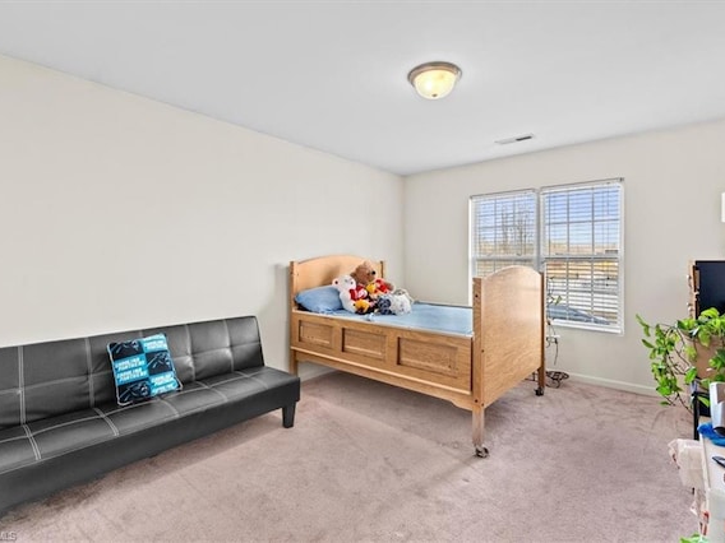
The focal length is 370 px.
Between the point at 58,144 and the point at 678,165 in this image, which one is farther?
the point at 678,165

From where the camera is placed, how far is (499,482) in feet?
6.57

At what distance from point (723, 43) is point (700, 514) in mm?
2227

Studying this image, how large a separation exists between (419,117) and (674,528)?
2852 mm

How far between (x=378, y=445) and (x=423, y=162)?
10.1 feet

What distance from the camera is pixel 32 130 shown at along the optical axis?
2.17 meters

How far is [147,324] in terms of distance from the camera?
8.70ft

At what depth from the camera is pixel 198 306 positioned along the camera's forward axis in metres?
2.93

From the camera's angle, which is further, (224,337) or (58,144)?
(224,337)

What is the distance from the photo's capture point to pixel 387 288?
3.70m

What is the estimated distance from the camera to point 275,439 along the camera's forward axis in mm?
2521

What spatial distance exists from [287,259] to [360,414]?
157 centimetres

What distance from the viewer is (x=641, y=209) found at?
10.6 ft

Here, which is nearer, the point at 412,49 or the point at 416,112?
the point at 412,49

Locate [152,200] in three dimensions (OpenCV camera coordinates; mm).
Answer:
(-1491, -504, 2664)

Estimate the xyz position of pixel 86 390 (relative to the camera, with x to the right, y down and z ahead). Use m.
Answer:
(-1.61, 0.70, 2.20)

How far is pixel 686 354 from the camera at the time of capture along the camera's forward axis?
1539mm

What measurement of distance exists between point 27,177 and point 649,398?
479cm

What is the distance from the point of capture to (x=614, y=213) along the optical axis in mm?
3377

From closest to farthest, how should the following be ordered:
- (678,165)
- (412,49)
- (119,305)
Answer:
(412,49), (119,305), (678,165)

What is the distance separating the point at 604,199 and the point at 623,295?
91 cm

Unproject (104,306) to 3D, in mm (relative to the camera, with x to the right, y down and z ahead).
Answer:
(-1685, 229, 2451)

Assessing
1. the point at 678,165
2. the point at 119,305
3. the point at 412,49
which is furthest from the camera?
the point at 678,165
